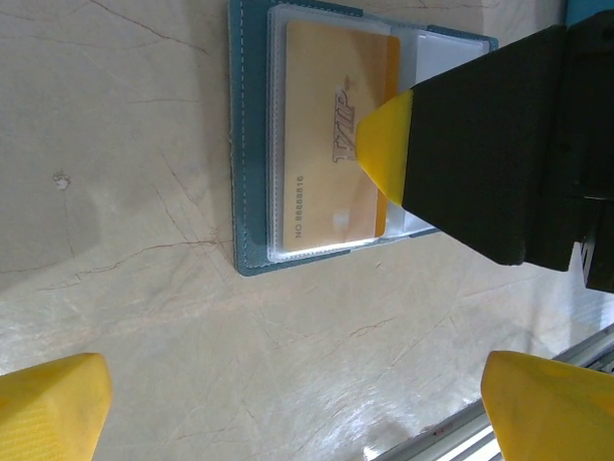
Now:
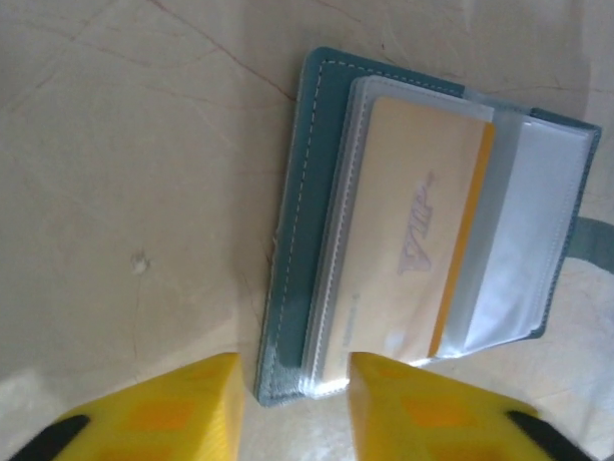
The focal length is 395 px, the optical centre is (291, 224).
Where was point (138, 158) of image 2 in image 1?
[41, 95]
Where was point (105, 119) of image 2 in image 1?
[7, 66]
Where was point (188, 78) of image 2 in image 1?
[69, 28]
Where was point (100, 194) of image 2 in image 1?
[16, 126]
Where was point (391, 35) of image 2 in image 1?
out of view
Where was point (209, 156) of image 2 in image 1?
[101, 90]
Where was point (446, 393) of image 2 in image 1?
on the gripper
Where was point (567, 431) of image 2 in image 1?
[515, 323]
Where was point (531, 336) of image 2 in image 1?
hidden
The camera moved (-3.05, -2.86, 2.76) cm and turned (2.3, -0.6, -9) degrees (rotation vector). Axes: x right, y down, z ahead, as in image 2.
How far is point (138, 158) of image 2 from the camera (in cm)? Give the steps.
In image 1: (41, 95)
Lens distortion: small
Without the rotation = (41, 95) rotated by (-2.3, 0.6, 9) degrees = (72, 77)
Disparity in y = 77 − 158 = -81 px
Pixels from centre = 77 − 224 = -147 px
Depth = (focal length × move down − pixels from centre × move ahead) ÷ disparity = (395 × (-2.86) − (-147) × 2.76) ÷ (-81) = (-1129.7 − (-405.72)) ÷ (-81) = -723.98 ÷ (-81) = 8.9 cm
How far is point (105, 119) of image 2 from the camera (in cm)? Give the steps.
In image 1: (7, 66)
Lens distortion: small
Without the rotation = (7, 66) rotated by (-2.3, 0.6, 9) degrees = (44, 44)
Disparity in y = 44 − 119 = -75 px
Pixels from centre = 44 − 224 = -180 px
Depth = (focal length × move down − pixels from centre × move ahead) ÷ disparity = (395 × (-2.86) − (-180) × 2.76) ÷ (-75) = (-1129.7 − (-496.8)) ÷ (-75) = -632.9 ÷ (-75) = 8.4 cm
